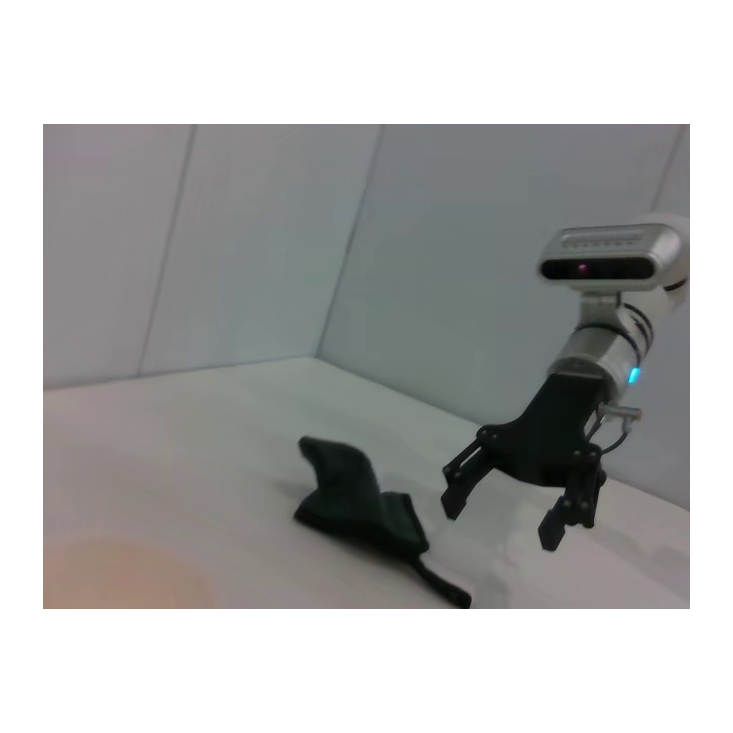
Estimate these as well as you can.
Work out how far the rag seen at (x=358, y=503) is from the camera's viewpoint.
443 mm.
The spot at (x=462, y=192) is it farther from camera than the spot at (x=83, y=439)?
Yes.
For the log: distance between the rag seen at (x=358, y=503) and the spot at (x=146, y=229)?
326 mm.
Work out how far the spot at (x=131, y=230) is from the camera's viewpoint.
557 mm.
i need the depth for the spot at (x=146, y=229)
572 mm.
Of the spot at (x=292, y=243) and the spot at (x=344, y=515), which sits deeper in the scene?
The spot at (x=292, y=243).
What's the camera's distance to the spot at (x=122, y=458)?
461 mm.
